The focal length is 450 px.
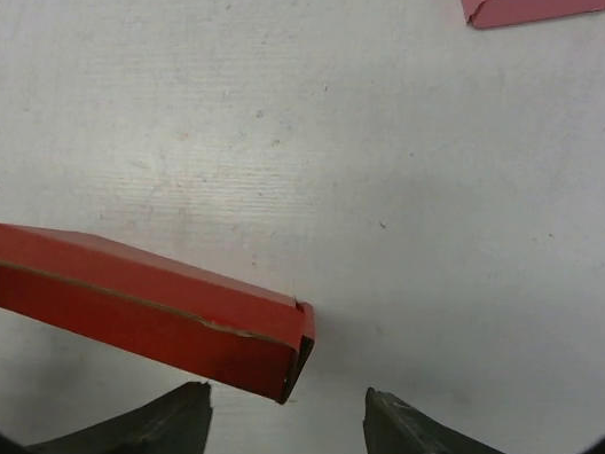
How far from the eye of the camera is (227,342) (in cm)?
15.5

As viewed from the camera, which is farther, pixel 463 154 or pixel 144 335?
pixel 463 154

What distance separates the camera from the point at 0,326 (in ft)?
0.71

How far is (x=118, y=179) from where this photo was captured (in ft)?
0.69

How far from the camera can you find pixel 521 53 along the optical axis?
216mm

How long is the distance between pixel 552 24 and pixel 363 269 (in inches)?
5.86

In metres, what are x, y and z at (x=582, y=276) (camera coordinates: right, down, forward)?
(0.132, 0.023, 0.216)

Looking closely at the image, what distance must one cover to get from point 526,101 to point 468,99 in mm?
28

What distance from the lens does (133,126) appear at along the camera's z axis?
0.696 feet

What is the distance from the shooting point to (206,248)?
21.1 centimetres

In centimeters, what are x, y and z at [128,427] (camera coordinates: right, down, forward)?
(-3.5, 4.1, 9.1)

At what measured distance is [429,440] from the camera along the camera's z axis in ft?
0.30

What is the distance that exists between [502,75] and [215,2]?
5.61 inches

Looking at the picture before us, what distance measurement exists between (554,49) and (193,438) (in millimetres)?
227

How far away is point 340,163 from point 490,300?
0.10 m

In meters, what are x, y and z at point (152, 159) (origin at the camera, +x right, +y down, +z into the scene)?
(-0.071, -0.032, 0.212)

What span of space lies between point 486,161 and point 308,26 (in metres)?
0.11

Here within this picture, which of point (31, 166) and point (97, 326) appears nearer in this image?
point (97, 326)

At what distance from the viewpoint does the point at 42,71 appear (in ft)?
0.70

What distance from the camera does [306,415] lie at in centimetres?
21.5
